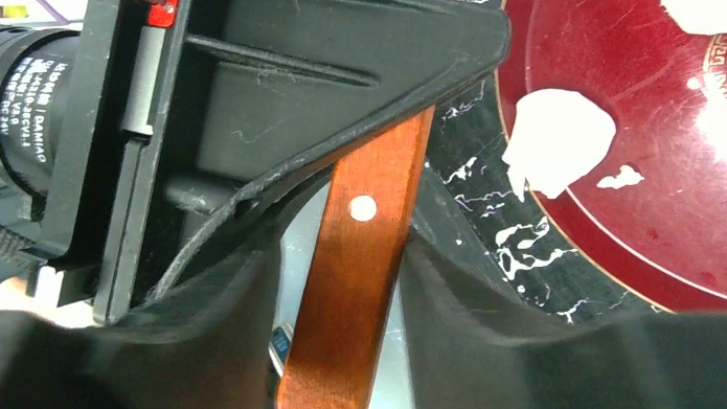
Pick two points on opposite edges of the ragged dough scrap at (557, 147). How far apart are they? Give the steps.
True size ~ 6.6 cm
Opposite edges: (520, 99), (580, 177)
Size in pixels = sqrt((580 - 520)**2 + (177 - 99)**2) = 98 px
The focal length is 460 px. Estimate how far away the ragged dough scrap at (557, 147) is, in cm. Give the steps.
Distance = focal length * true size / size in pixels = 460 * 6.6 / 98 = 31.0 cm
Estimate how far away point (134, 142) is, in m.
0.11
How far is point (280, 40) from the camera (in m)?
0.12
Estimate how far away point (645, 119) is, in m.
0.27
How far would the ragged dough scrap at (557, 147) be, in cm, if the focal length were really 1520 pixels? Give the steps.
Distance = focal length * true size / size in pixels = 1520 * 6.6 / 98 = 102.4 cm
